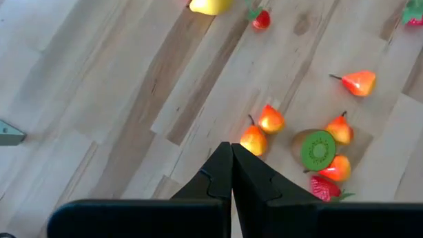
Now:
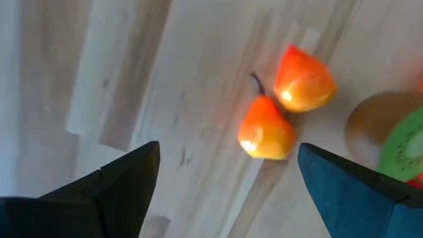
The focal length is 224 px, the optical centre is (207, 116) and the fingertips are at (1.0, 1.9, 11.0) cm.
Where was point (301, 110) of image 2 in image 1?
[270, 130]
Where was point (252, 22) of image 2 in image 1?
[251, 93]
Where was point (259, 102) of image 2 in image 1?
[251, 127]
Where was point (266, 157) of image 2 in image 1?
[253, 150]
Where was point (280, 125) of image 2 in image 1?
[261, 136]
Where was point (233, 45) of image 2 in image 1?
[242, 101]
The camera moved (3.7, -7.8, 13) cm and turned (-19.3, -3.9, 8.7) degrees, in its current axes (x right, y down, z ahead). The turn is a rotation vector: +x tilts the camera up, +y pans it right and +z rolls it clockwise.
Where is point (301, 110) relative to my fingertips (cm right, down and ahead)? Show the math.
Match in image 1: (270, 130)
Lens distortion: small
Corrected for the turn = (270, 130) rotated by (19.3, 3.9, -8.7) degrees = (286, 41)
Shift in y = 41 - 110 = -69 px
Pixels from centre = 41 - 116 = -75 px
Depth = (focal length * move down - pixels from centre * move ahead) / shift = (224 * (-7.8) - (-75) * 13) / (-69) = (-1747.2 - (-975)) / (-69) = -772.2 / (-69) = 11.2 cm
Right of the camera = (x - centre x) * depth / focal length = (301 - 207) * 11.2 / 224 = 4.7 cm
Down from the camera = (y - centre y) * depth / focal length = (110 - 116) * 11.2 / 224 = -0.3 cm
Offset = (right, down, depth) - fingertips = (4.7, -0.3, 11.2) - (1.0, 1.9, 11.0) = (3.7, -2.2, 0.2) cm
Between the fingers? no
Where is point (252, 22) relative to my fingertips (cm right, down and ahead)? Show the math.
Match in image 1: (251, 93)
Lens distortion: small
Corrected for the turn = (251, 93) rotated by (19.3, 3.9, -8.7) degrees = (262, 1)
Shift in y = 1 - 22 = -21 px
Pixels from centre = 1 - 116 = -115 px
Depth = (focal length * move down - pixels from centre * move ahead) / shift = (224 * (-7.8) - (-115) * 13) / (-21) = (-1747.2 - (-1495)) / (-21) = -252.2 / (-21) = 12.0 cm
Right of the camera = (x - centre x) * depth / focal length = (252 - 207) * 12.0 / 224 = 2.4 cm
Down from the camera = (y - centre y) * depth / focal length = (22 - 116) * 12.0 / 224 = -5.0 cm
Offset = (right, down, depth) - fingertips = (2.4, -5.0, 12.0) - (1.0, 1.9, 11.0) = (1.4, -6.9, 1.0) cm
Between the fingers? no
